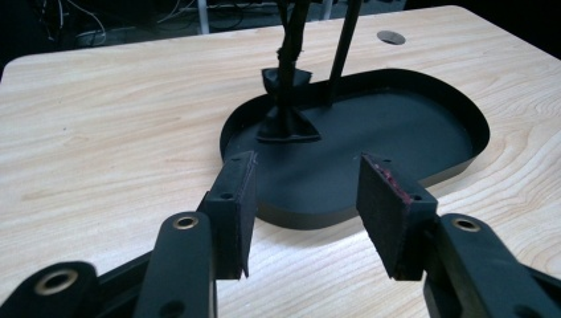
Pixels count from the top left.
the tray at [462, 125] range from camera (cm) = 34.8
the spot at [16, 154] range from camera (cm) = 26.8
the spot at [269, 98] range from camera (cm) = 31.0
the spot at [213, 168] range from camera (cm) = 27.9
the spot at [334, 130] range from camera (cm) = 32.4
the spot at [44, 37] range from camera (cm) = 119.3
